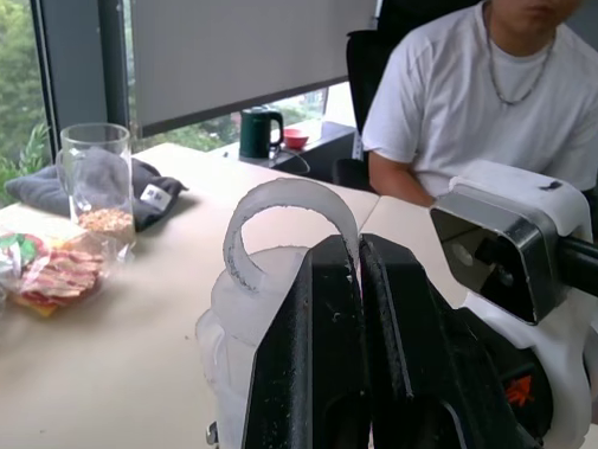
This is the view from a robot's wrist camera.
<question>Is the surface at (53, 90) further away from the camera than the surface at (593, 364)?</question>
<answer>yes</answer>
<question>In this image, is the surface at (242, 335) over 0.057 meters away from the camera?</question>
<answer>yes</answer>
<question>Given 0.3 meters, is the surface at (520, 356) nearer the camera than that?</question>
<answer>yes</answer>
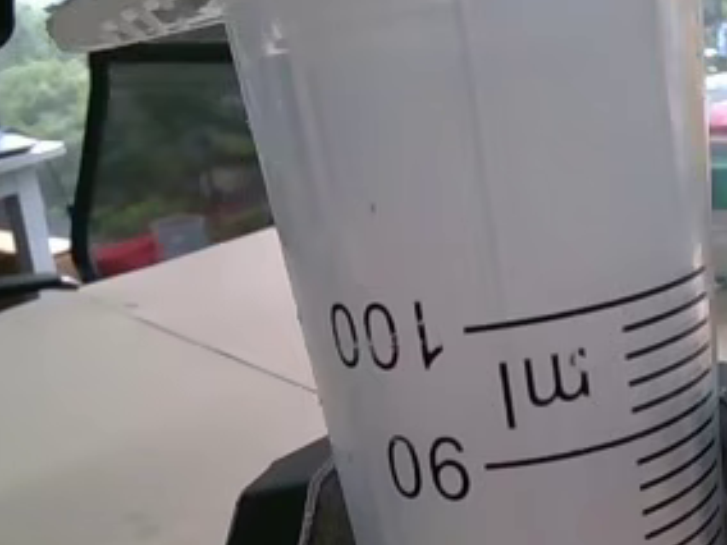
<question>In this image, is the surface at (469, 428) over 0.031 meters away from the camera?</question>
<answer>yes</answer>
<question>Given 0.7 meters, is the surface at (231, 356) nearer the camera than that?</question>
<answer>yes</answer>
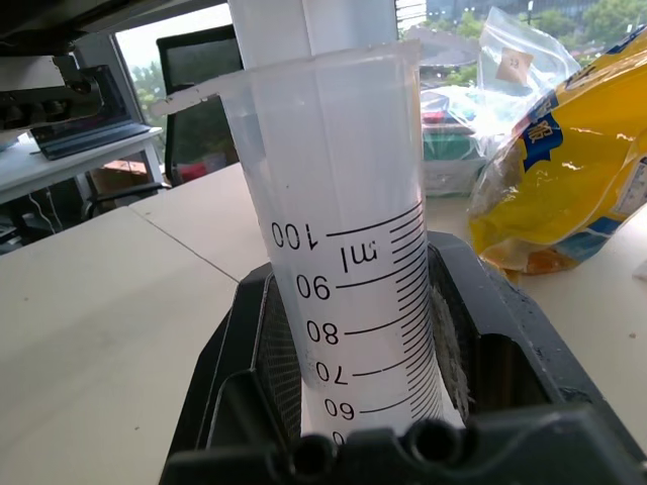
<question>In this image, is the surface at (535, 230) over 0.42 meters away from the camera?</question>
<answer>no</answer>
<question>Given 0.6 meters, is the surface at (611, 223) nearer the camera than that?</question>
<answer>yes</answer>
